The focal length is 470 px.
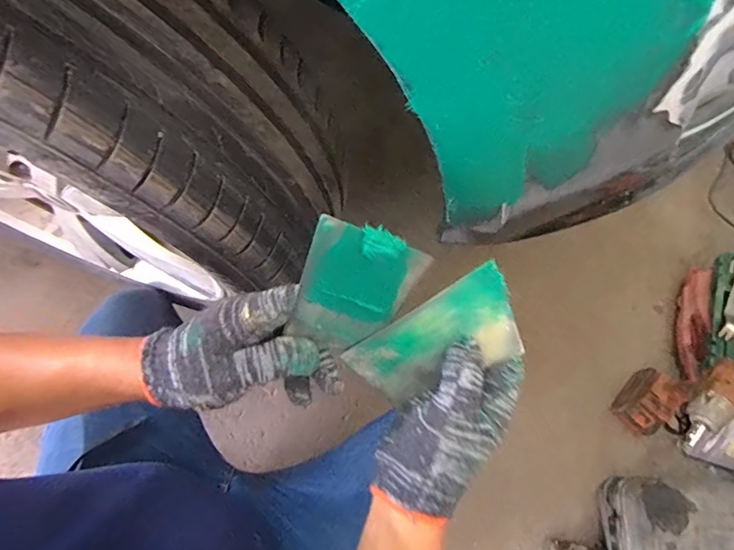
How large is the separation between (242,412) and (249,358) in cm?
62.5

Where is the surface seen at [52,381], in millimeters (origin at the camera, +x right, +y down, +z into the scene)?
(-219, 75, 325)

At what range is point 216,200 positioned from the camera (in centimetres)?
37.4

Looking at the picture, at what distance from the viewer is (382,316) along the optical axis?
322 mm

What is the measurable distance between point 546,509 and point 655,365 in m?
0.384

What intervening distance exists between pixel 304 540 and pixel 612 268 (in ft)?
3.026

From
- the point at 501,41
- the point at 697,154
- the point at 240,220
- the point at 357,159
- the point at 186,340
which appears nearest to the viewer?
the point at 501,41

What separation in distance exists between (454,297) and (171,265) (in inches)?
16.47

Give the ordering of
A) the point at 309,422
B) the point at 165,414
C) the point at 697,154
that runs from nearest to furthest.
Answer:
the point at 697,154, the point at 165,414, the point at 309,422

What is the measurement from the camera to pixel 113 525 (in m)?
0.303

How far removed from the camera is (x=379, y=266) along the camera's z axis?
10.97 inches

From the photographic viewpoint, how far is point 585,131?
320mm

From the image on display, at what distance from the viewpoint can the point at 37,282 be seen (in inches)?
35.98

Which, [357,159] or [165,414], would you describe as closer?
[165,414]

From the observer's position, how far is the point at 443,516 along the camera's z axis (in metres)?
0.301

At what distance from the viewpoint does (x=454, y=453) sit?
294mm

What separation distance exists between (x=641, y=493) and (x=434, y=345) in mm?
698

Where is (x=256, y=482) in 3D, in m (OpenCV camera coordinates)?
(-0.137, 0.257, 0.578)

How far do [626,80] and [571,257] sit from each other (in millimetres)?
909

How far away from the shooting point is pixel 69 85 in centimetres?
30.0

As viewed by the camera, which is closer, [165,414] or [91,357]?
[91,357]

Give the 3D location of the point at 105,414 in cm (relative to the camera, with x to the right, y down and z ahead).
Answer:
(-31.9, 17.1, 56.9)
